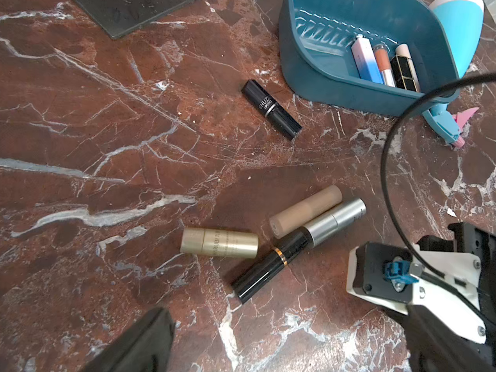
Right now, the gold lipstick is 13.8 cm from the gripper tips.
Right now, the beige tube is 16.6 cm from the gripper tips.
